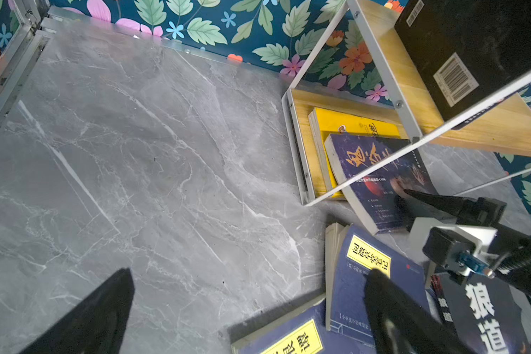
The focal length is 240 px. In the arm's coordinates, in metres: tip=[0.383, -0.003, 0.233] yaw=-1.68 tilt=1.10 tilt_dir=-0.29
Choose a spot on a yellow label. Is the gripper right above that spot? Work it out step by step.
Yellow label: pixel (302, 343)
Going straight down, the gripper lands at: (179, 309)
Offset right in the picture ~ 0.145 m
Offset up in the picture ~ -0.031 m
Picture right, in the arm's axes = (cos(yaw), sin(yaw)) = (cos(-1.68), sin(-1.68)) = (-0.109, -0.994)
Picture up, in the arm's axes = (-sin(yaw), cos(yaw)) = (0.994, -0.109)
Move = offset right * picture right + offset up * picture up = 0.145 * (-0.109, -0.994) + (-0.031) * (0.994, -0.109) = (-0.047, -0.141) m
New position = tip + move = (0.383, -0.003) + (-0.047, -0.141) = (0.336, -0.144) m
Length of the move = sqrt((-0.047)**2 + (-0.141)**2) = 0.149 m
Lined up (within 0.02 m)? 0.149 >= 0.02, so no
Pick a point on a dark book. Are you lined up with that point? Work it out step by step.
Dark book: pixel (354, 151)
Going straight down, the gripper lands at: (179, 309)
Offset right in the picture ~ 0.226 m
Offset up in the picture ~ 0.193 m
Picture right, in the arm's axes = (cos(yaw), sin(yaw)) = (cos(-1.68), sin(-1.68)) = (-0.109, -0.994)
Picture up, in the arm's axes = (-sin(yaw), cos(yaw)) = (0.994, -0.109)
Move = offset right * picture right + offset up * picture up = 0.226 * (-0.109, -0.994) + 0.193 * (0.994, -0.109) = (0.167, -0.246) m
New position = tip + move = (0.383, -0.003) + (0.167, -0.246) = (0.550, -0.249) m
Length of the move = sqrt(0.167**2 + (-0.246)**2) = 0.297 m
Lined up (within 0.02 m)? 0.297 >= 0.02, so no
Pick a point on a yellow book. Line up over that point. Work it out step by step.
Yellow book: pixel (328, 122)
Going straight down, the gripper lands at: (179, 309)
Offset right in the picture ~ 0.200 m
Offset up in the picture ~ 0.250 m
Picture right, in the arm's axes = (cos(yaw), sin(yaw)) = (cos(-1.68), sin(-1.68)) = (-0.109, -0.994)
Picture up, in the arm's axes = (-sin(yaw), cos(yaw)) = (0.994, -0.109)
Move = offset right * picture right + offset up * picture up = 0.200 * (-0.109, -0.994) + 0.250 * (0.994, -0.109) = (0.227, -0.226) m
New position = tip + move = (0.383, -0.003) + (0.227, -0.226) = (0.610, -0.229) m
Length of the move = sqrt(0.227**2 + (-0.226)**2) = 0.320 m
Lined up to begin with (within 0.02 m)? 0.320 >= 0.02, so no
